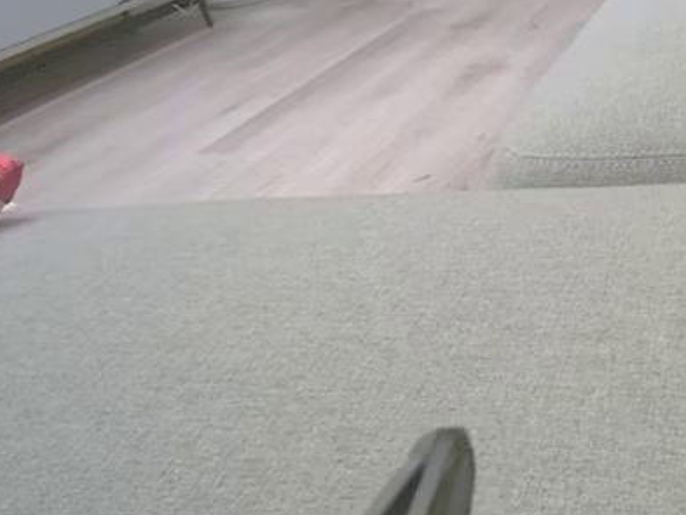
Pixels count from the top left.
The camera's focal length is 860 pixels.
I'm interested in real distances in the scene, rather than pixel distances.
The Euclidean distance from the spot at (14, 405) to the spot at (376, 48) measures 233.1 cm.
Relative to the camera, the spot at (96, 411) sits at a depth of 35.6 cm.
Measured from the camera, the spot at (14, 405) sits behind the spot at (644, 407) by 12.2 cm.
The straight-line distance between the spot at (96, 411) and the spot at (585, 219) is 22.2 cm.
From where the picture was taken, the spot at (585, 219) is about 40.9 cm away.
